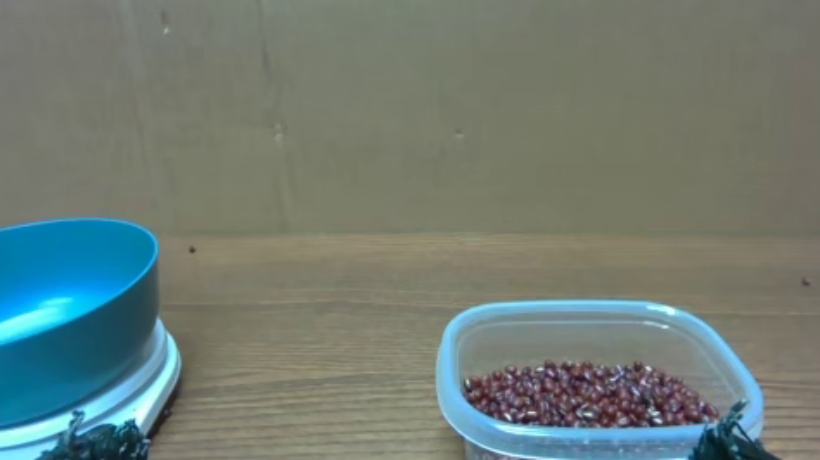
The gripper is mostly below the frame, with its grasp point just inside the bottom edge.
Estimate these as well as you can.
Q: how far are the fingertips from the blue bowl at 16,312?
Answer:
16.3 in
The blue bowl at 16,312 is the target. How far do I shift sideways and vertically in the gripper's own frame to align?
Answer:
left: 11.3 in / down: 5.2 in
